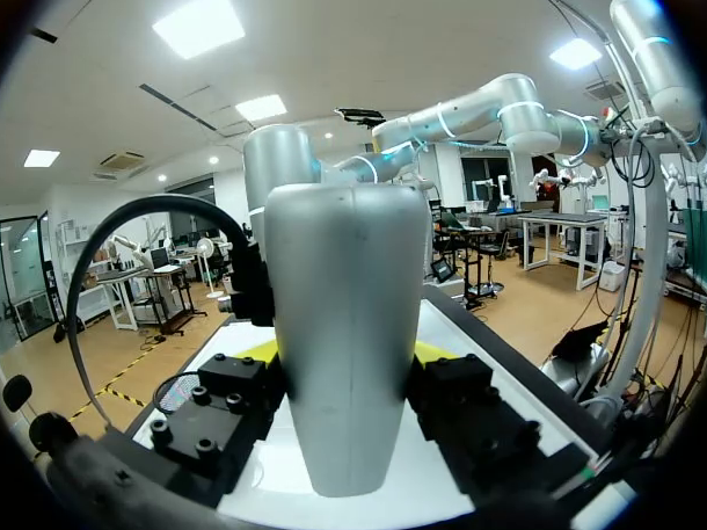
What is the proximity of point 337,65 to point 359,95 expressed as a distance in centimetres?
87.9

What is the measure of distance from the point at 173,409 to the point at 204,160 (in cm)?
515.2

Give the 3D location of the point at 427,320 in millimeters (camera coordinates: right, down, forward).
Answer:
(172, 131, 546)

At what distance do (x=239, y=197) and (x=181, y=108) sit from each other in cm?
312.5

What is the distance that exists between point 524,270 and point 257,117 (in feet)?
14.388

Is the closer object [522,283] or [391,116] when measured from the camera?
[522,283]

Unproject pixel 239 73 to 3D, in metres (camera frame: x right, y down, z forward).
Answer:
(-1.161, -1.935, 1.719)

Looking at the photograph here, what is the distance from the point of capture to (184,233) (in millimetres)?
4988

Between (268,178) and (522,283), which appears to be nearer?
(268,178)

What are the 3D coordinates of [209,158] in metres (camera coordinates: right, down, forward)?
(-2.874, -2.094, 3.926)

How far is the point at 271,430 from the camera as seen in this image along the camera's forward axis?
0.263 metres

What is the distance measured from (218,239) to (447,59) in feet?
18.040

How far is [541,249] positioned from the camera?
3562 millimetres

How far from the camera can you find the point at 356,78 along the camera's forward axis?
91.13 inches

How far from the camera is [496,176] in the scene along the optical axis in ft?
16.568

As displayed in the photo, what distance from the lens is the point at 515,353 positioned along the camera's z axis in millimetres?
351

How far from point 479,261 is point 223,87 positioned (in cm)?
333.2

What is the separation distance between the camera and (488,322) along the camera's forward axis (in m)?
1.823

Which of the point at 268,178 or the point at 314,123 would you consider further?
the point at 314,123

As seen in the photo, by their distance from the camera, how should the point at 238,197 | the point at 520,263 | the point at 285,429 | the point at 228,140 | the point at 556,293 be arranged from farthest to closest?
the point at 238,197, the point at 228,140, the point at 520,263, the point at 556,293, the point at 285,429

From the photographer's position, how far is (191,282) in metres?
4.828

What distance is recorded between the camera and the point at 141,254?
2236 millimetres

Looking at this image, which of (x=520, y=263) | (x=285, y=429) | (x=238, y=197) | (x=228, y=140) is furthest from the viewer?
(x=238, y=197)
